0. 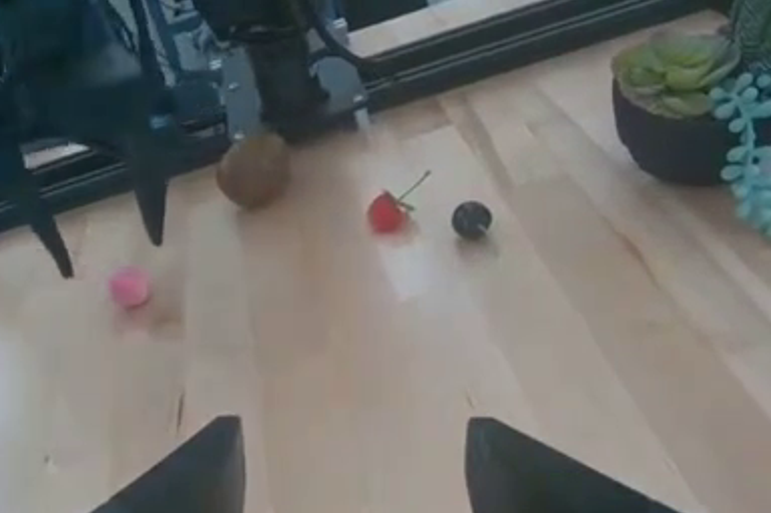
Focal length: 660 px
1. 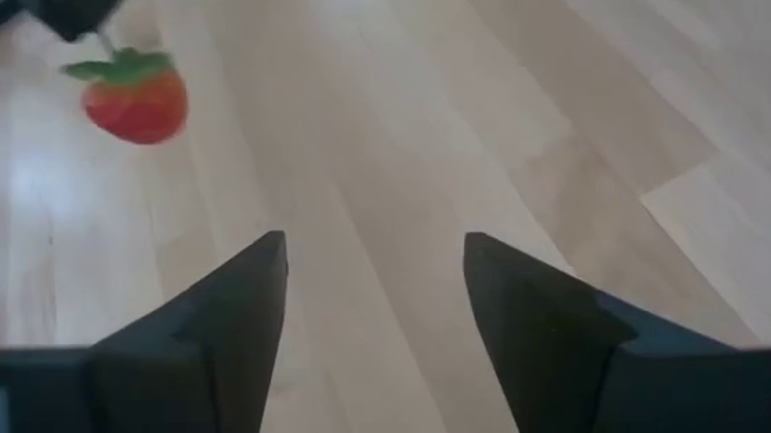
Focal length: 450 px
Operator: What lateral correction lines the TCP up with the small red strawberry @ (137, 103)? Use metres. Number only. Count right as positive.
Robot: -0.065
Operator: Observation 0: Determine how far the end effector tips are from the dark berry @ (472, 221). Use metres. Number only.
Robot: 0.335
